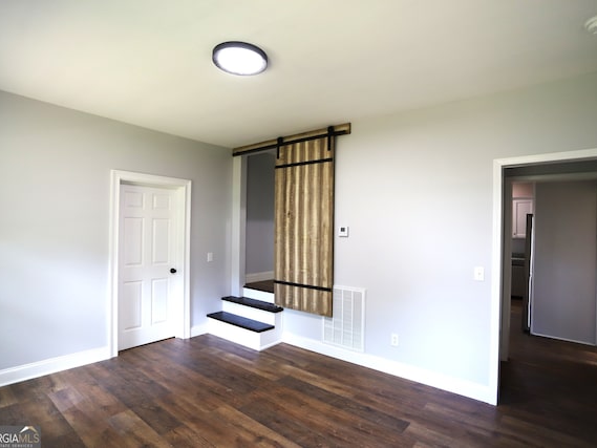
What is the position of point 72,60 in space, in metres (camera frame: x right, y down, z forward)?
(-1.67, -1.22, 2.38)

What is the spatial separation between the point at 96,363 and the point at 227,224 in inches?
92.4

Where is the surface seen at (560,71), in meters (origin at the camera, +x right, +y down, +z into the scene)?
(2.00, -1.16, 2.29)

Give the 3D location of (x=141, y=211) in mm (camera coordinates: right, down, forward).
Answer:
(-2014, -160, 4078)

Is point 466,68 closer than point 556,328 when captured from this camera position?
Yes

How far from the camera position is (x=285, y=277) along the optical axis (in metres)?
4.11

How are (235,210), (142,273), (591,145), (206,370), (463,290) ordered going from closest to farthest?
(591,145), (463,290), (206,370), (142,273), (235,210)

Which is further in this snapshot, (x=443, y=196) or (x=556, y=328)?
(x=556, y=328)

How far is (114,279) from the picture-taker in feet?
12.0

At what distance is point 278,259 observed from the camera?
419cm

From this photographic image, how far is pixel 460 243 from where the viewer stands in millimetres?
2848

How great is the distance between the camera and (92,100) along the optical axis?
3.11 m

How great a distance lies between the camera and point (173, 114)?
3456 millimetres

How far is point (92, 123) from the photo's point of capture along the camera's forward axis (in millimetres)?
3499

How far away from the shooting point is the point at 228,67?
231 cm

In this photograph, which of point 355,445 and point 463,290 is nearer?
point 355,445

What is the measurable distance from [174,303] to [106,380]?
1.34 metres

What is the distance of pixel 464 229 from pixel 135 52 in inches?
119

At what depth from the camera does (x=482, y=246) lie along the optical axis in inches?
107

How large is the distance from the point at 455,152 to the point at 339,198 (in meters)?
1.33

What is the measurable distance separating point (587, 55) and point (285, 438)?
3407mm

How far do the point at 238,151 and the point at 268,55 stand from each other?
271cm

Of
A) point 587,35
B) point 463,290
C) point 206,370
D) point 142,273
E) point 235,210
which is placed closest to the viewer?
point 587,35
